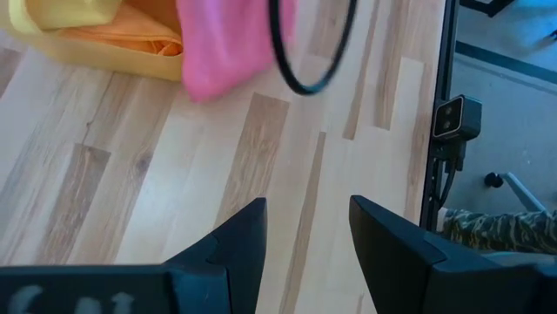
As seen in the photo, from the gripper the pink towel near column 224, row 24 is off to the left.
Which way the pink towel near column 224, row 24 moves to reach the orange cloth near column 134, row 31, left or right in the image: left.
